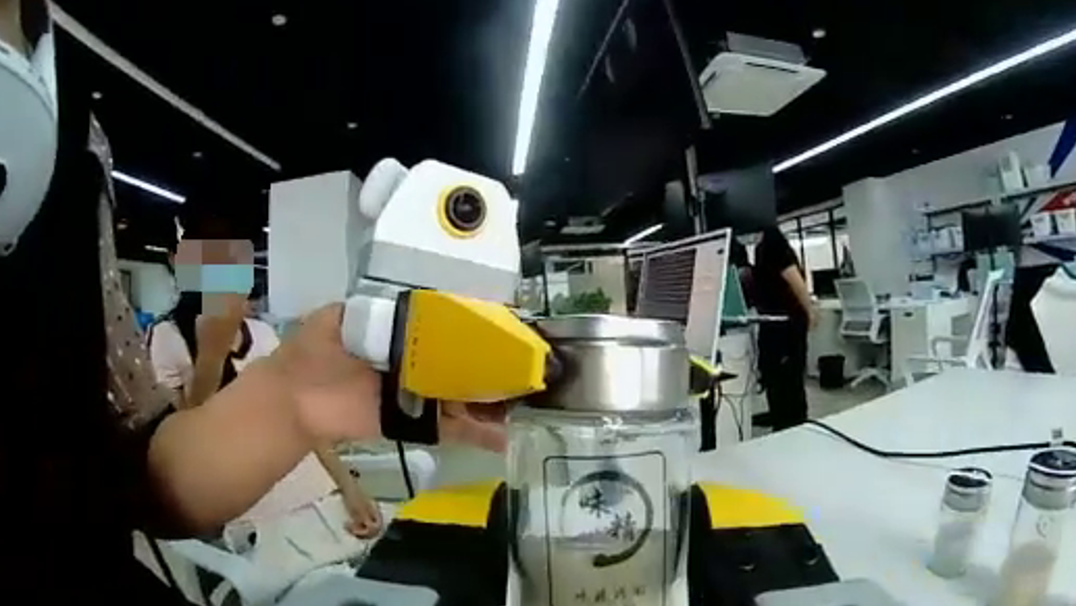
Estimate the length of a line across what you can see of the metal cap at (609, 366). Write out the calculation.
Physical span ≈ 2.0 cm
Endpoints: (608, 410), (612, 315)
Apparent span = sqrt((612 - 608)^2 + (410 - 315)^2) = 95 px
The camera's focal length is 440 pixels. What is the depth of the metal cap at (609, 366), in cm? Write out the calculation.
Distance from the camera = focal length * physical span / apparent span = 440 * 2.0 / 95 = 9.3 cm
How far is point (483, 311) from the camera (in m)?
0.094
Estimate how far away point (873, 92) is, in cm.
336.8
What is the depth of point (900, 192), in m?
4.758
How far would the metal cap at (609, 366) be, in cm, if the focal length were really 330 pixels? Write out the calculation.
Distance from the camera = focal length * physical span / apparent span = 330 * 2.0 / 95 = 6.9 cm
